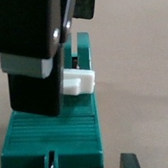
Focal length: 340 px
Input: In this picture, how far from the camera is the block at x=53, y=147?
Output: Its depth is about 5.7 inches.
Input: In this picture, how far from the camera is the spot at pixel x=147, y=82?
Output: Its depth is about 10.4 inches.
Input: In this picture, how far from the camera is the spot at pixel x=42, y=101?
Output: Its depth is about 5.3 inches.
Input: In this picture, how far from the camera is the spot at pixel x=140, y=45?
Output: Its depth is about 13.2 inches.
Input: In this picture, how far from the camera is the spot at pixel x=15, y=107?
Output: Its depth is about 5.5 inches.
